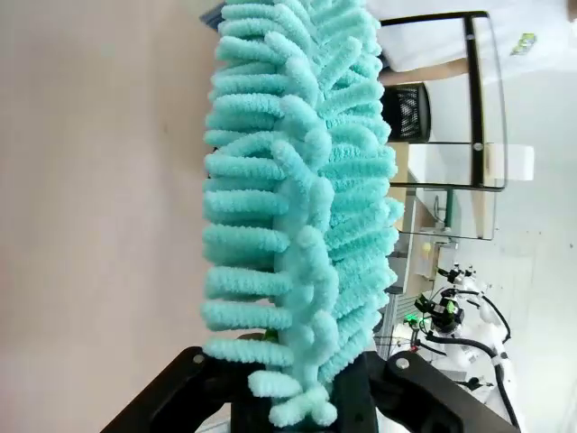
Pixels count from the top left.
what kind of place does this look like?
an indoor lab or workspace
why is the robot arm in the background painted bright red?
it isn't red, the arm in the background is white with black parts.
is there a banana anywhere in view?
no, there's no banana in view.
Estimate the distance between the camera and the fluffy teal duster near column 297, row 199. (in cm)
That's 8.6 cm.
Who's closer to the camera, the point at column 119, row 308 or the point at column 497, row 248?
Should be the point at column 119, row 308.
